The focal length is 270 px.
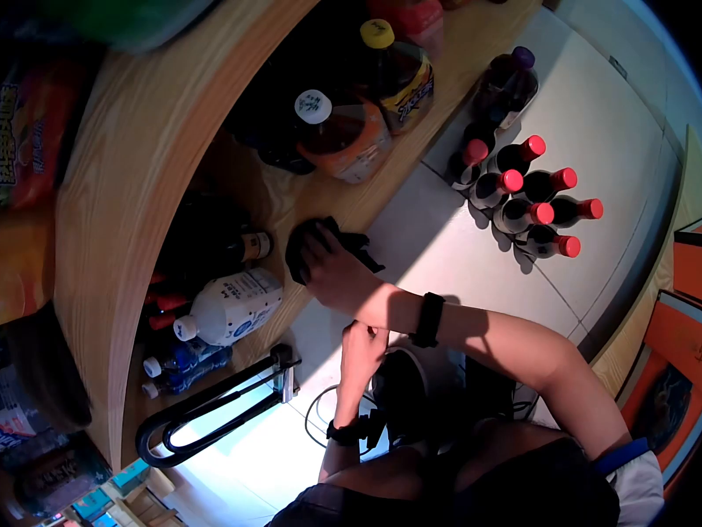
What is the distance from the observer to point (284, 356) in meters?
0.540

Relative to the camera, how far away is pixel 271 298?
40.3 centimetres

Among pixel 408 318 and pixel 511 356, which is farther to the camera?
pixel 408 318

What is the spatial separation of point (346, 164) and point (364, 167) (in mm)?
46

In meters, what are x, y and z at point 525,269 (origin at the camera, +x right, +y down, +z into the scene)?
(0.314, 0.011, 0.410)

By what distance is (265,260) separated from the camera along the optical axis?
453 millimetres

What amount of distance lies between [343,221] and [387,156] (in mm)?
120

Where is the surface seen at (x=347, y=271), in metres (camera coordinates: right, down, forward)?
(-0.005, 0.010, 0.339)

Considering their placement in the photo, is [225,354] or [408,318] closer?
[408,318]

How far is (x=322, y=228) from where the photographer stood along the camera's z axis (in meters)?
0.406

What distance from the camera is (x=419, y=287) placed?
1.504 ft

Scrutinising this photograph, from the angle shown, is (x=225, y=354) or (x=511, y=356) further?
(x=225, y=354)

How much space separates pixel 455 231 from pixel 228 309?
1.235 ft

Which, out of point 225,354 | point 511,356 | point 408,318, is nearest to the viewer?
point 511,356

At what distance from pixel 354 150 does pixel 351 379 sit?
1.023ft

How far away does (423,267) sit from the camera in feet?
1.496

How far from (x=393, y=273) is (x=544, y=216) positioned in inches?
10.83

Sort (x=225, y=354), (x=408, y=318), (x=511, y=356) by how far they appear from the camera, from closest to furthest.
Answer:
(x=511, y=356), (x=408, y=318), (x=225, y=354)

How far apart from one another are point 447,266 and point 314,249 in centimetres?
23.0

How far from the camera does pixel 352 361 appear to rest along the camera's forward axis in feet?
1.271

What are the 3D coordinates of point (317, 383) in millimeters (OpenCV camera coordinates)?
(-71, 264, 553)

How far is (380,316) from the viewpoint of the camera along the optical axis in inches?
12.05

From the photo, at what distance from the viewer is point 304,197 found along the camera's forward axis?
42.6cm
